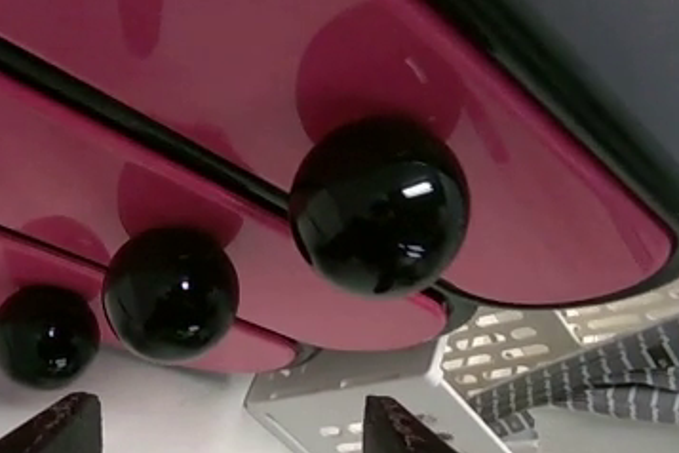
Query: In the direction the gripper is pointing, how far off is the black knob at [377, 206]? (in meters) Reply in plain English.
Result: Moving straight along its axis, the tool tip reaches the level of the black knob at [377, 206] after 0.008 m.
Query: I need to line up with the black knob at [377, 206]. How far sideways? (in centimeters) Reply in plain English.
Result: The side offset from the fingertips to the black knob at [377, 206] works out to 2.5 cm right.
